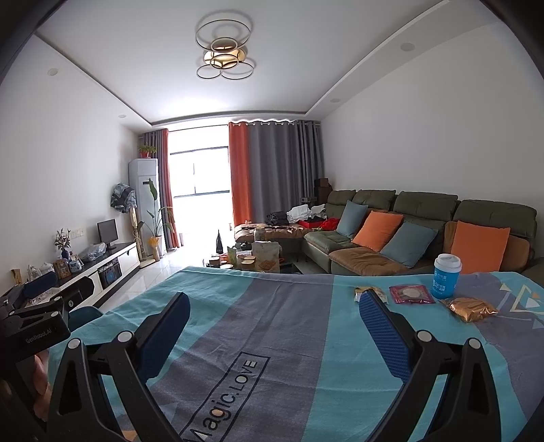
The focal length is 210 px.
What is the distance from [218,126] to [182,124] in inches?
27.44

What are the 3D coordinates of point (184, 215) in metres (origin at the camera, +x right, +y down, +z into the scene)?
(-1.749, -0.398, 3.785)

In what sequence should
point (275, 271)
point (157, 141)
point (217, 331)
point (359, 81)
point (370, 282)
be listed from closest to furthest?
point (217, 331) < point (370, 282) < point (275, 271) < point (359, 81) < point (157, 141)

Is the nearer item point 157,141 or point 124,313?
point 124,313

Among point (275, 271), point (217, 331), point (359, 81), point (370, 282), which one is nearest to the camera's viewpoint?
point (217, 331)

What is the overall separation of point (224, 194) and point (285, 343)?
12.566 ft

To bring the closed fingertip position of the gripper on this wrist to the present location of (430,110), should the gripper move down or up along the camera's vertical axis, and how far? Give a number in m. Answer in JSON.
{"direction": "up", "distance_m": 1.127}

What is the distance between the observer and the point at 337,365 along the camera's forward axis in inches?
8.02

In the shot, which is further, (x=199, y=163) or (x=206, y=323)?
(x=199, y=163)

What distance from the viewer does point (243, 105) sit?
2.865 m

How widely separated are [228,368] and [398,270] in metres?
1.286

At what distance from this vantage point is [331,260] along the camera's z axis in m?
1.742

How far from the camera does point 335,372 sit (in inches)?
7.60

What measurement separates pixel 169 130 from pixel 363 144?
336.9 cm

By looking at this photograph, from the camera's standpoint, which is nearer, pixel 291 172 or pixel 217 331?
pixel 217 331

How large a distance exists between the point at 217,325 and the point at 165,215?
363.3 cm

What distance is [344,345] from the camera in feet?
0.780

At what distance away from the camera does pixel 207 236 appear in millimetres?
3941

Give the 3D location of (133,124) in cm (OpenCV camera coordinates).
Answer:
(-237.7, -187.7, 256.3)

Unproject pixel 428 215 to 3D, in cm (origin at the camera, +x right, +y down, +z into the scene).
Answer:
(119.6, -15.7, 130.1)

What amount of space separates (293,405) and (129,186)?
3.824m

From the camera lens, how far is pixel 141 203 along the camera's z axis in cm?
288.7

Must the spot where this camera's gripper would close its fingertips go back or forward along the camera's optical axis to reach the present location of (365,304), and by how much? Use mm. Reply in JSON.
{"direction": "back", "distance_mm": 31}

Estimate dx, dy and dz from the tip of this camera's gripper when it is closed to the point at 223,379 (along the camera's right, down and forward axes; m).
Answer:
(-0.058, 0.125, 0.060)

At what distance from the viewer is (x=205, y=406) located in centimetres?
14.9

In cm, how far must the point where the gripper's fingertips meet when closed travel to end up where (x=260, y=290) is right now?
28.8

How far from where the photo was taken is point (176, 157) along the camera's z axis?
3.506m
